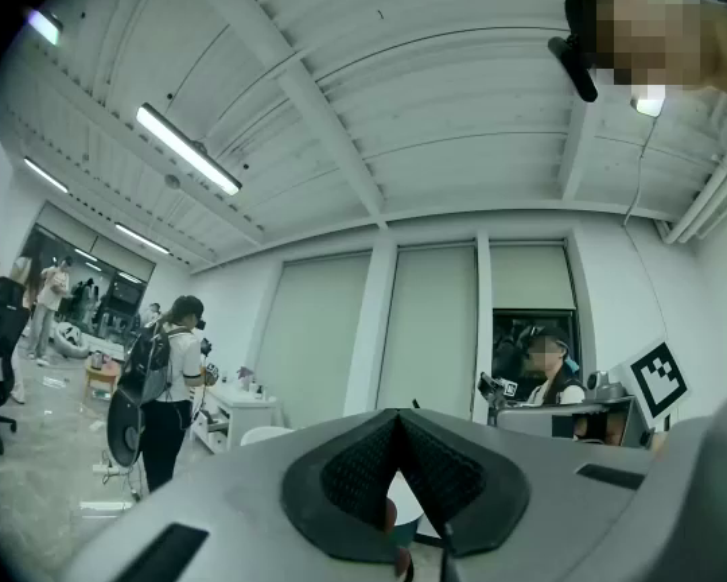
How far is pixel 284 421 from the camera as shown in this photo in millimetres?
1931

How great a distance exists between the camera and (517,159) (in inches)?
46.56

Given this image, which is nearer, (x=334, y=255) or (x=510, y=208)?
(x=510, y=208)

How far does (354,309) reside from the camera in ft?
6.93

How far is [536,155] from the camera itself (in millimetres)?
1081

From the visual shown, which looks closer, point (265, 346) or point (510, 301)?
point (510, 301)

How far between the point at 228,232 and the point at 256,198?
123.8 centimetres

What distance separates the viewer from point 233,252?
342.3 cm

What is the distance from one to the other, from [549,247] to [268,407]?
3151 mm

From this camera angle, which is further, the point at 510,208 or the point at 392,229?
the point at 392,229

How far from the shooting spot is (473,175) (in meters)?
1.47

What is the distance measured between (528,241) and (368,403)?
2.05m

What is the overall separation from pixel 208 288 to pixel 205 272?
0.77 metres

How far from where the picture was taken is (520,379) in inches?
46.59

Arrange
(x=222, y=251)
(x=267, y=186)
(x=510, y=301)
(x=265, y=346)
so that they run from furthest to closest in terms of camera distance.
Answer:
(x=222, y=251) > (x=265, y=346) > (x=267, y=186) > (x=510, y=301)

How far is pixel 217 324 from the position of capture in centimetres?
307.3

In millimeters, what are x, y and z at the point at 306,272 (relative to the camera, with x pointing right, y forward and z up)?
(-767, 2726, 248)

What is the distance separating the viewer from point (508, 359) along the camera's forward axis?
1.29m

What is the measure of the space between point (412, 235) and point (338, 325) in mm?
1190

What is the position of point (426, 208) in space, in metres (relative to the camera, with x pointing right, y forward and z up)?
(0.550, 1.739, 0.764)

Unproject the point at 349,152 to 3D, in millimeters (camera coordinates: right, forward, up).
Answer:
(-134, 1465, 1084)

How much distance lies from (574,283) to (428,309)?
51.85 inches

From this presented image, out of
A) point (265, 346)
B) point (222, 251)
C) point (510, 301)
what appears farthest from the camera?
point (222, 251)
